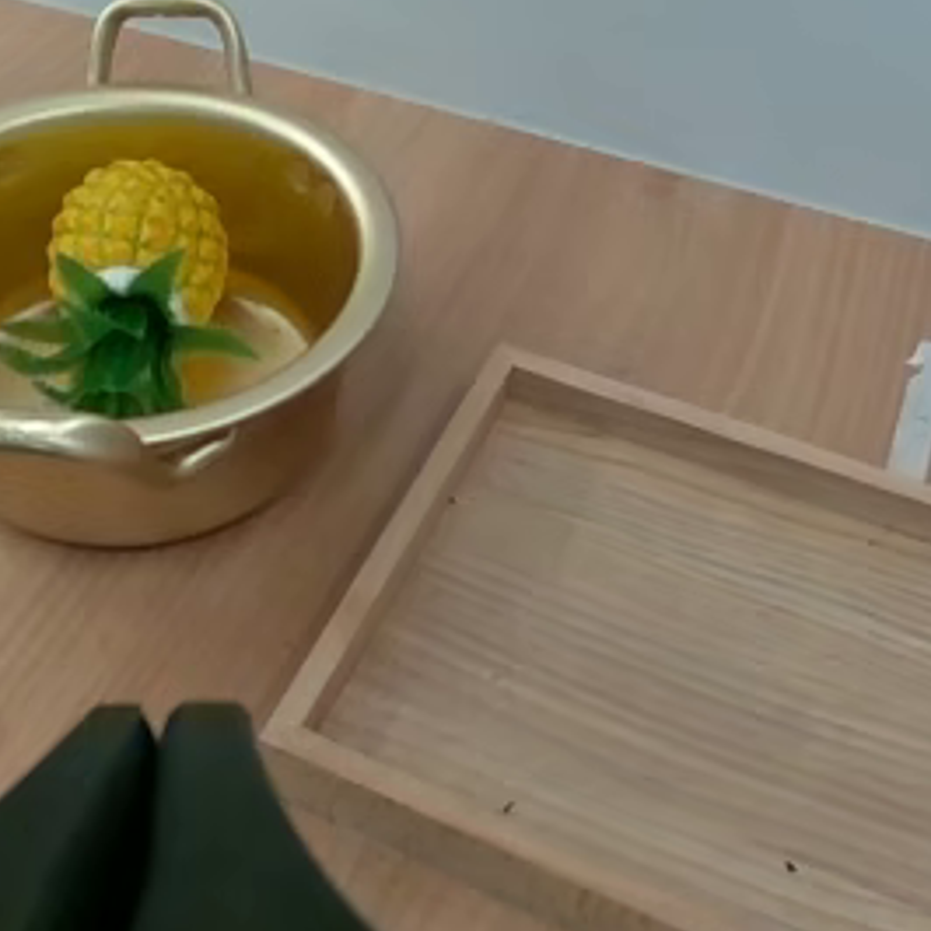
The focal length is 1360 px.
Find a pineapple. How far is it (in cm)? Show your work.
Location: (134, 236)
Edges: (50, 251), (251, 356)
Apparent span = sqrt((251 - 50)^2 + (356 - 251)^2) = 227 px
Actual span ≈ 7.0 cm
Distance = focal length * actual span / apparent span = 1360 * 7.0 / 227 = 41.9 cm
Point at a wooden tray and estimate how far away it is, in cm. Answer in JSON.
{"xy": [869, 771], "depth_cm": 34.4}
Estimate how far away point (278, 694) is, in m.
0.372
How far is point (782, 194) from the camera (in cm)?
52.3
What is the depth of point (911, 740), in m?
0.350
